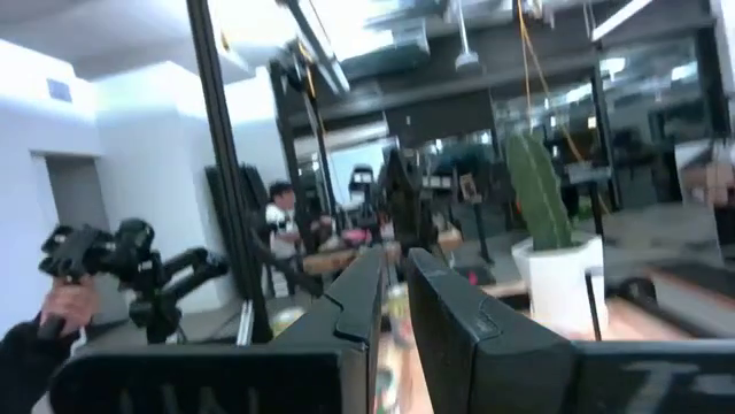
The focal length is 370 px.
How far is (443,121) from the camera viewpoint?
15.796ft

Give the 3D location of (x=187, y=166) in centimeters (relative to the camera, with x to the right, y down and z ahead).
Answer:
(-186.5, -43.7, 397.1)

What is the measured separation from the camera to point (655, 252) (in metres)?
3.704

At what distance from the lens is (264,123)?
4346 millimetres

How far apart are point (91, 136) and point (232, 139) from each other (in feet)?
13.522

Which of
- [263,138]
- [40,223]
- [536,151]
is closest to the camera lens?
[536,151]

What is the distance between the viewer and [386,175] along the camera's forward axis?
0.647 meters

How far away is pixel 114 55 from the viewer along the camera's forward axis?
3.843m

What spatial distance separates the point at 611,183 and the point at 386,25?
11.007 feet

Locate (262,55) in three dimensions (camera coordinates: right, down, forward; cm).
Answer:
(-114.7, -170.8, 423.2)

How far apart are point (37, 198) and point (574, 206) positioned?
573.8 cm

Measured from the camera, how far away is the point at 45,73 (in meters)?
3.542

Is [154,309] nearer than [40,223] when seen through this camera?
Yes

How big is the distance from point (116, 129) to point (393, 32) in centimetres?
319.7

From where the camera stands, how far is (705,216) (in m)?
4.118

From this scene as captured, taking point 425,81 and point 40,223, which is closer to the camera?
point 40,223

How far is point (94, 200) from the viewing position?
12.946 feet
